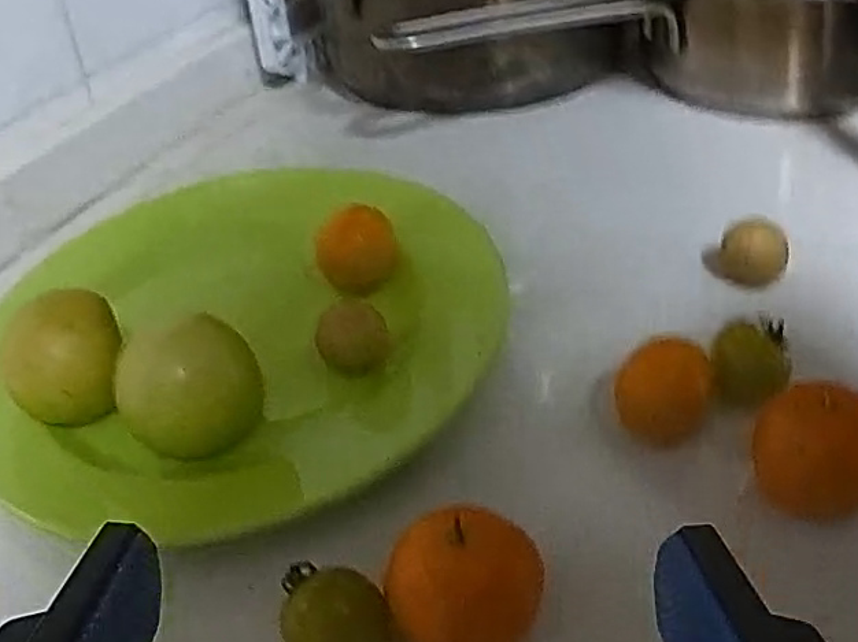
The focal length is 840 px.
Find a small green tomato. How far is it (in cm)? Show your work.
Position in the image: (335, 620)
Edges: (278, 617), (393, 627)
Apparent size = sqrt((393 - 278)**2 + (627 - 617)**2) = 115 px
True size ~ 3.0 cm
Distance = focal length * true size / apparent size = 840 * 3.0 / 115 = 21.9 cm
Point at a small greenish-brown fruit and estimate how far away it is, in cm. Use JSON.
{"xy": [352, 334], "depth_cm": 29.4}
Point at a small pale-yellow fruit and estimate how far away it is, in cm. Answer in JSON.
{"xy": [754, 253], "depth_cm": 31.0}
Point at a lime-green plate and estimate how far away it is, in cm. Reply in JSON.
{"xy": [417, 223], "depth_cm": 35.9}
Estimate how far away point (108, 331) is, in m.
0.289
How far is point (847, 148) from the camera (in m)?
0.405
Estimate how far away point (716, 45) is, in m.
0.422
